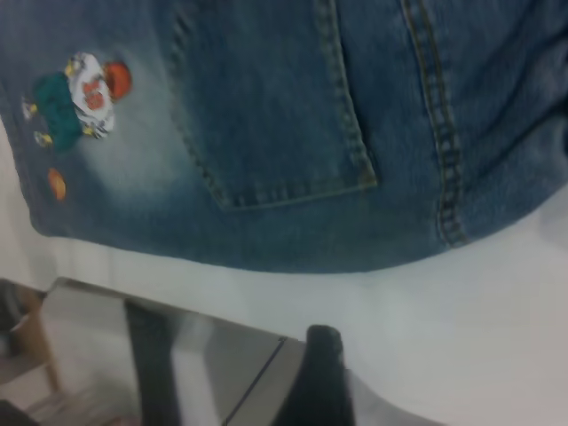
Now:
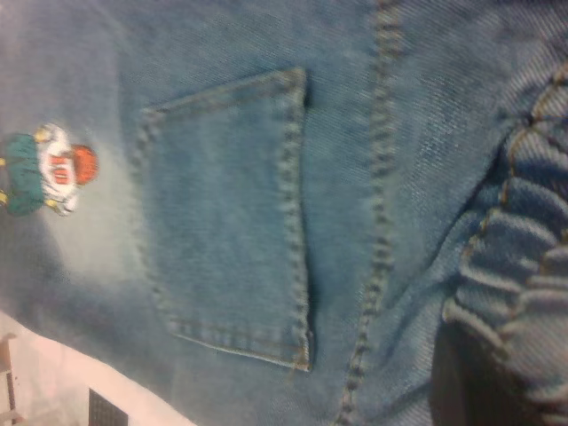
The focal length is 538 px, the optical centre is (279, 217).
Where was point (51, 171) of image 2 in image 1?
[86, 99]
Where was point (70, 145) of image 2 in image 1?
[101, 67]
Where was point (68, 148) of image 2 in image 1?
[100, 71]
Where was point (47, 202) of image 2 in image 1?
[85, 131]
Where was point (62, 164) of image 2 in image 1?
[96, 89]
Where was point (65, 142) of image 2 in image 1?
[96, 66]
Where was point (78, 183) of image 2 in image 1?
[114, 101]
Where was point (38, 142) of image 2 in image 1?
[69, 76]
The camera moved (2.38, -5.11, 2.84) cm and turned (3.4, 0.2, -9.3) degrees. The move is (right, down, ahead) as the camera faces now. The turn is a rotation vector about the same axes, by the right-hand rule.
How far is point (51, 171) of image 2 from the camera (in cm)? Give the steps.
Match in image 1: (86, 99)
Lens distortion: small
Corrected for the turn = (86, 99) rotated by (-3.4, -0.2, 9.3) degrees = (105, 103)
Disparity in y = 103 - 171 = -68 px
Pixels from centre = 103 - 217 = -114 px
Depth = (focal length × move down - pixels from centre × move ahead) / disparity = (538 × (-5.11) - (-114) × 2.84) / (-68) = (-2749.18 - (-323.76)) / (-68) = -2425.42 / (-68) = 35.7 cm
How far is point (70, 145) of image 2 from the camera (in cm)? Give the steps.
Match in image 1: (101, 67)
Lens distortion: small
Corrected for the turn = (101, 67) rotated by (-3.4, -0.2, 9.3) degrees = (125, 74)
Disparity in y = 74 - 145 = -71 px
Pixels from centre = 74 - 217 = -143 px
Depth = (focal length × move down - pixels from centre × move ahead) / disparity = (538 × (-5.11) - (-143) × 2.84) / (-71) = (-2749.18 - (-406.12)) / (-71) = -2343.06 / (-71) = 33.0 cm
